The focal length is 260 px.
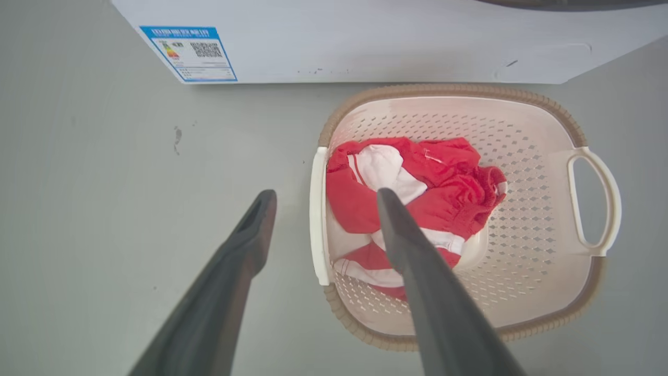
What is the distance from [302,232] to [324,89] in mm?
222

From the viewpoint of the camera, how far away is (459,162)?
0.359 m

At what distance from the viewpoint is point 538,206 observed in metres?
0.322

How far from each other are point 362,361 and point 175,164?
15.20 inches

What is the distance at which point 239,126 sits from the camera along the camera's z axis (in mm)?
381

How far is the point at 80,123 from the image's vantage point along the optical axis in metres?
0.358

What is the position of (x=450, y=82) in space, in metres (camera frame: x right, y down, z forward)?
(0.186, -0.155, 0.401)

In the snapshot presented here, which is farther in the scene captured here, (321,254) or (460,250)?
(460,250)

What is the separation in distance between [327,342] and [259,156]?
28.1cm

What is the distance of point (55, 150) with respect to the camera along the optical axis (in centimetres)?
34.9

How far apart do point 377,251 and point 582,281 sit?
0.222 metres

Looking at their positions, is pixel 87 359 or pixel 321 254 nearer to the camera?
pixel 321 254

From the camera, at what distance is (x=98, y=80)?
368 millimetres

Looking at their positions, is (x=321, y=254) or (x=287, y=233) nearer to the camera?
(x=321, y=254)

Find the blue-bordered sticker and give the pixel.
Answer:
[188, 54]

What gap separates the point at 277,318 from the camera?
350mm

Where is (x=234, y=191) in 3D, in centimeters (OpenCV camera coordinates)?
(-14.3, 1.6, 37.0)

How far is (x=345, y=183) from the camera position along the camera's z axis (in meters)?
0.336
